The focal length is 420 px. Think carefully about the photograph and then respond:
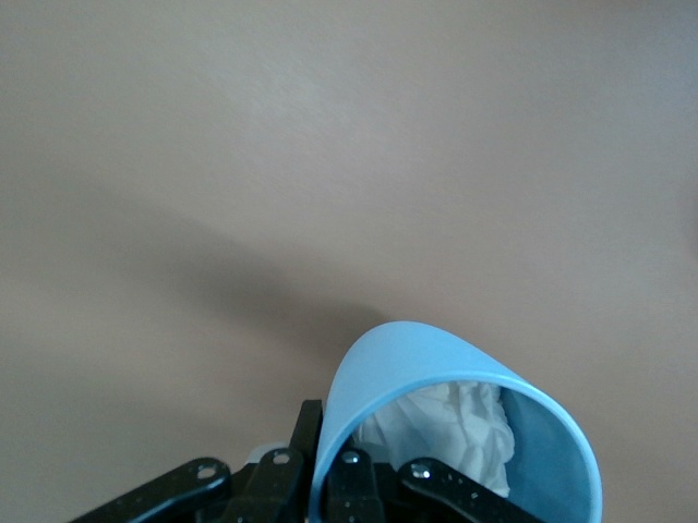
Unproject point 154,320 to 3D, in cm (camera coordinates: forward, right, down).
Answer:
(29.2, -13.8, 3.8)

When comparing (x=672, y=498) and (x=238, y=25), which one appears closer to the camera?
(x=238, y=25)

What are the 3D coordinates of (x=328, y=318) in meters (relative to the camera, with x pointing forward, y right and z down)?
(0.304, -0.017, 0.038)

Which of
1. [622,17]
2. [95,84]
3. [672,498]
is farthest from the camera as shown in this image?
[672,498]

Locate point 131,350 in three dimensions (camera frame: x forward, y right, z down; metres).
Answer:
(0.294, -0.155, 0.059)

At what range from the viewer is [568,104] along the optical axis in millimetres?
295

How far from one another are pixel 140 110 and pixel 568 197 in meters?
0.300

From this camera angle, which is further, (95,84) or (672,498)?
(672,498)

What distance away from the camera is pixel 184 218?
0.927ft

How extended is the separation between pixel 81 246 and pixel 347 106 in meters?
0.200

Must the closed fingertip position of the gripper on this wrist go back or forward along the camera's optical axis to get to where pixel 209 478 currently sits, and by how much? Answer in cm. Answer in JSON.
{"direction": "back", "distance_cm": 5.7}

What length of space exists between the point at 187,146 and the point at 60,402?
201mm

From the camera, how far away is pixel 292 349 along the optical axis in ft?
1.003

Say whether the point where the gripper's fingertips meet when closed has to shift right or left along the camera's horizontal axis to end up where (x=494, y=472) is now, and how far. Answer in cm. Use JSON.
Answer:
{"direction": "right", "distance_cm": 6.2}

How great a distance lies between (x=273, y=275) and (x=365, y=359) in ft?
0.484

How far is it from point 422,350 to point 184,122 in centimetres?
21.6

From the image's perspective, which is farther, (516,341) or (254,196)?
(516,341)

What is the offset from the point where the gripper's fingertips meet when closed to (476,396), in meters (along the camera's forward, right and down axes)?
(-0.005, 0.057, -0.013)

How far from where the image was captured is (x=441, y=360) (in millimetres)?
139

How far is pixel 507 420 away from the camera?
0.526 ft

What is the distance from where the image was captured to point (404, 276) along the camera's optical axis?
11.98 inches

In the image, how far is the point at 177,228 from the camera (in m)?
0.283

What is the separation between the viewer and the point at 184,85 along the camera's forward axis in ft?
0.879

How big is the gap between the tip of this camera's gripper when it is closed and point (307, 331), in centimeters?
14.3

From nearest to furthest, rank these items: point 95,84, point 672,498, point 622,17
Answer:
1. point 95,84
2. point 622,17
3. point 672,498

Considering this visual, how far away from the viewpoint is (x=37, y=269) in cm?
27.9

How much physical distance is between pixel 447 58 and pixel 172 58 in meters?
0.178
